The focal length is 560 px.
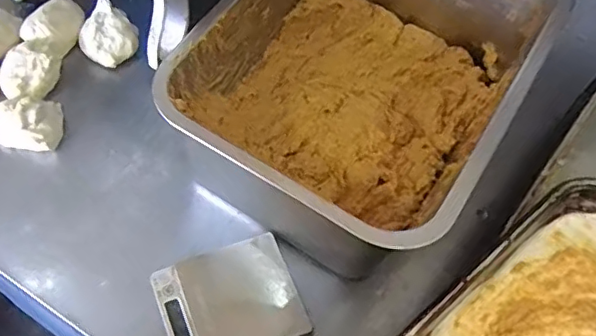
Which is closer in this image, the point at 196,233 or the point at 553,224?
the point at 553,224

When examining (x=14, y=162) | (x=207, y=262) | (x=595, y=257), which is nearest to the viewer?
(x=595, y=257)

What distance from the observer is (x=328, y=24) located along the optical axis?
0.670m

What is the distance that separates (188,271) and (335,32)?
32.3 cm

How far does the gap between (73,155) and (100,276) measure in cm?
14.7

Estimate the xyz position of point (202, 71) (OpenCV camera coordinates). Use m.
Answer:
(-0.091, -0.091, 0.524)

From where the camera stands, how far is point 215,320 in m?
0.516

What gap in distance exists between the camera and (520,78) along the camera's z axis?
0.512 meters

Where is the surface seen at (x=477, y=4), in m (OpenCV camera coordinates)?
(0.185, -0.175, 0.647)

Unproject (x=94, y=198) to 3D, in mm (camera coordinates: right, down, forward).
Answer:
(-215, 33, 569)

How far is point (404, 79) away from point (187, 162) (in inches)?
10.04

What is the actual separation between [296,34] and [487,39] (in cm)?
20.7

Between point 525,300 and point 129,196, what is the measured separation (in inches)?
14.50

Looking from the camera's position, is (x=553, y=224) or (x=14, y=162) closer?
(x=553, y=224)

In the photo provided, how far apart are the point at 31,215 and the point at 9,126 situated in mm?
100

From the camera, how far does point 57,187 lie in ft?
1.898

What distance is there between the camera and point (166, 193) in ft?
1.930

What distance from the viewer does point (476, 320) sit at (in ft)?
1.470

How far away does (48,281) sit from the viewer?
1.757 feet

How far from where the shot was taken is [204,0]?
1.849 ft

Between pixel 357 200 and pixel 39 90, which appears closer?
pixel 357 200

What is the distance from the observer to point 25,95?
0.589m

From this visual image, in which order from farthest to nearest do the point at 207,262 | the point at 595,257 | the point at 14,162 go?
the point at 14,162, the point at 207,262, the point at 595,257
